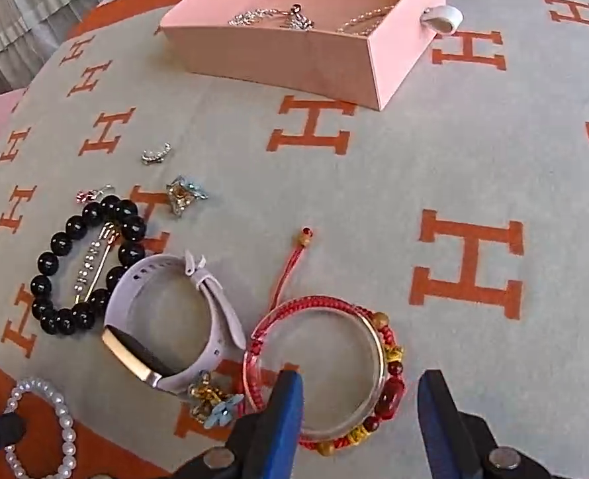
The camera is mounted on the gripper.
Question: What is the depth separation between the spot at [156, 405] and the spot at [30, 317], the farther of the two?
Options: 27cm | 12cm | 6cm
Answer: 6cm

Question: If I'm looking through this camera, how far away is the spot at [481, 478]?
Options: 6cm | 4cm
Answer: 6cm

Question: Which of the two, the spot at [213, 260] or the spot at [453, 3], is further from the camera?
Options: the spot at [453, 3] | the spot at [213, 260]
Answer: the spot at [453, 3]

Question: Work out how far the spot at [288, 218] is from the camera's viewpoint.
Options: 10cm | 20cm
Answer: 20cm

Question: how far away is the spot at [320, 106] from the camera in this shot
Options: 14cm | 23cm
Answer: 23cm

